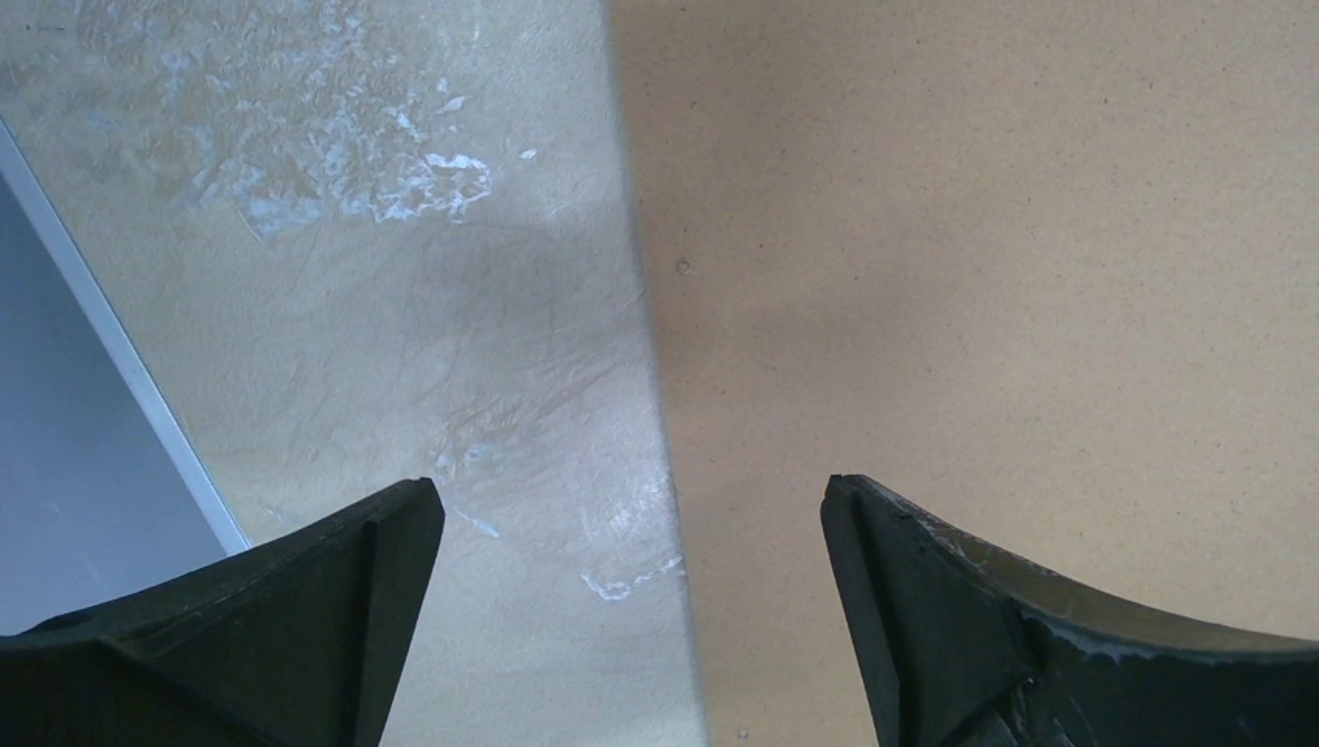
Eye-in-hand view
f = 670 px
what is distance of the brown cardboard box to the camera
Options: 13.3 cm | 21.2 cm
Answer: 21.2 cm
